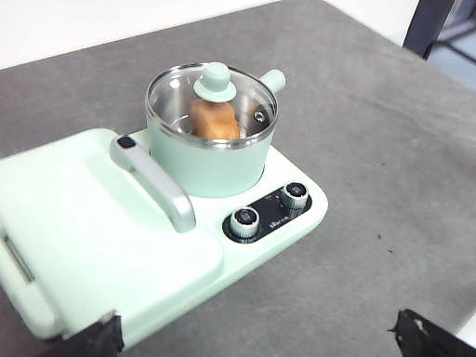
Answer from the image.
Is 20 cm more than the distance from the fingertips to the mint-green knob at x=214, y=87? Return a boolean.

False

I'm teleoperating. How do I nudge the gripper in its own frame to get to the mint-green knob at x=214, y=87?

Left: 5.2 cm, up: 4.8 cm, forward: 39.4 cm

